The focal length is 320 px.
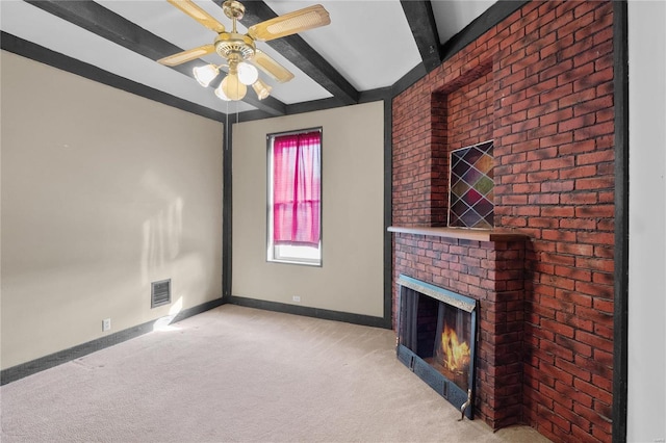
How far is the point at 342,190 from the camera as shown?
4094 millimetres

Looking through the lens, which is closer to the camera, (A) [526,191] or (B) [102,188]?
(A) [526,191]

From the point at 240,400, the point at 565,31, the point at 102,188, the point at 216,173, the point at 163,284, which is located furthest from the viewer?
the point at 216,173

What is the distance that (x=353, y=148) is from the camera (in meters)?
4.03

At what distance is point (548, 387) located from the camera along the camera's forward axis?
1979 mm

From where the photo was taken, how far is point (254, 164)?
4688 millimetres

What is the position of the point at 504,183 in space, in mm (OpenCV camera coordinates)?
(1233, -274, 2309)

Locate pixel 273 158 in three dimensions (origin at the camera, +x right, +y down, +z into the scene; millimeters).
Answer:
(-864, -909, 4625)

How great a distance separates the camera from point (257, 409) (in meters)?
2.30

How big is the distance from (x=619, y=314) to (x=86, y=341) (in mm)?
4206

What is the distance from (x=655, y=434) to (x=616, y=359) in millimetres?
319

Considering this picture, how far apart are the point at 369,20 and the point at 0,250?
3.48 meters

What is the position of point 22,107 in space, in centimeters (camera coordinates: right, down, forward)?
(-261, -96, 270)

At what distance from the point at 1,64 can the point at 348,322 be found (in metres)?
4.09

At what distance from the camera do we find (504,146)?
2307mm

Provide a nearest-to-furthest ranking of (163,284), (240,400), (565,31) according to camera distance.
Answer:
(565,31)
(240,400)
(163,284)

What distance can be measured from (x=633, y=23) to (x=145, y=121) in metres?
4.21

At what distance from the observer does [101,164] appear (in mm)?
3273

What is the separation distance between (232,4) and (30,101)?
2088 mm

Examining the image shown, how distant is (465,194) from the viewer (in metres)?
3.01

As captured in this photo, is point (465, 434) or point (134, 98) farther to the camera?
point (134, 98)

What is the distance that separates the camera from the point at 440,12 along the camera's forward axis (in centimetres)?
246

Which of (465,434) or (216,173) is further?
(216,173)
